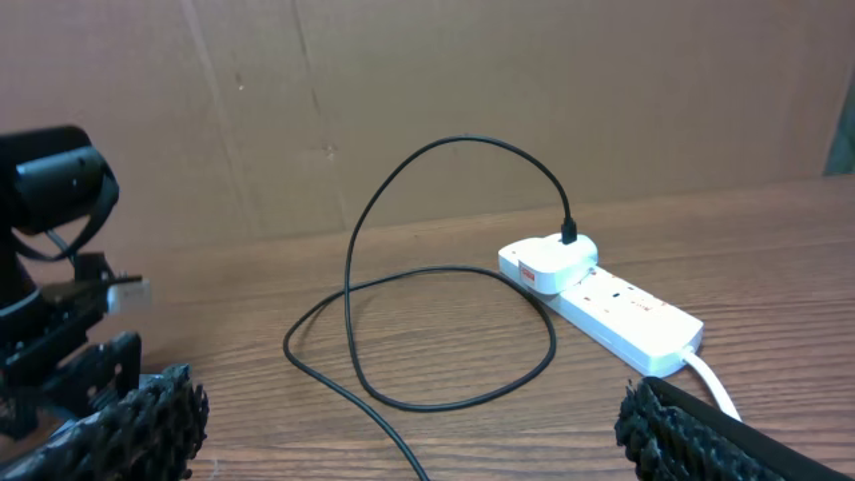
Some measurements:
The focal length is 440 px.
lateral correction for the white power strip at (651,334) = right
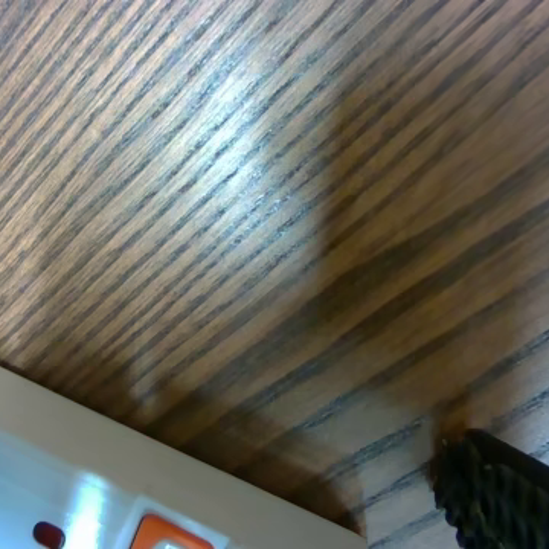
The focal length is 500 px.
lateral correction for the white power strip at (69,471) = left
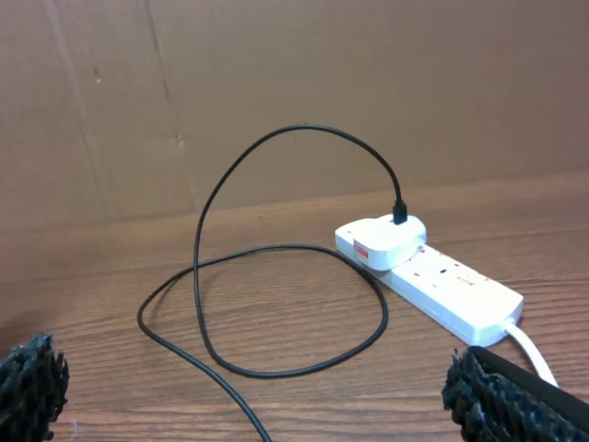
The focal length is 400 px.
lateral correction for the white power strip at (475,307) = right
